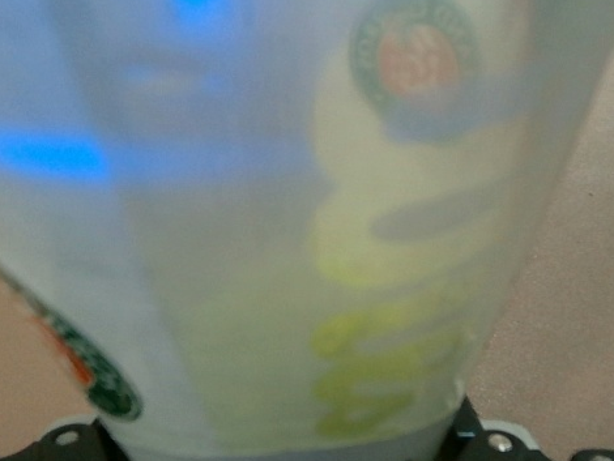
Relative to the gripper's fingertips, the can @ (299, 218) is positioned 0.5 cm right, 6.7 cm up and 6.5 cm back.
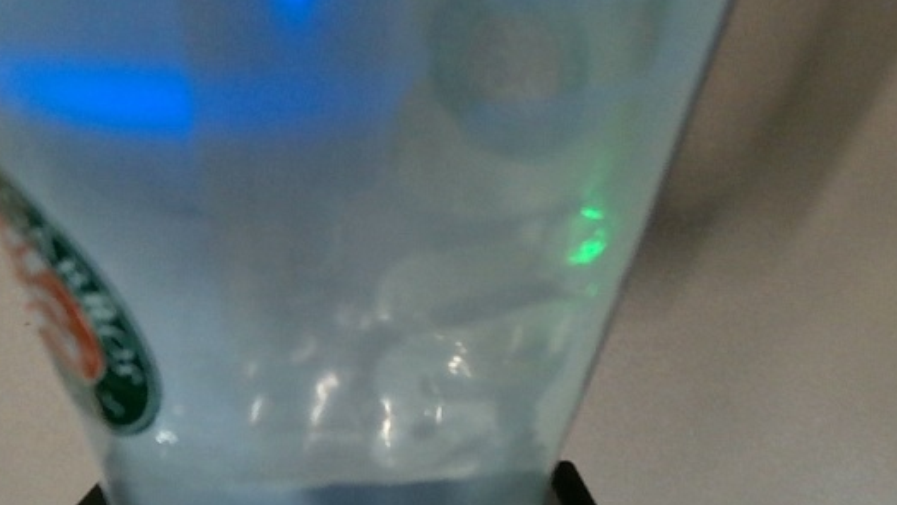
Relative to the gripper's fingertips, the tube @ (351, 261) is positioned 0.8 cm right, 7.1 cm up and 11.0 cm back.
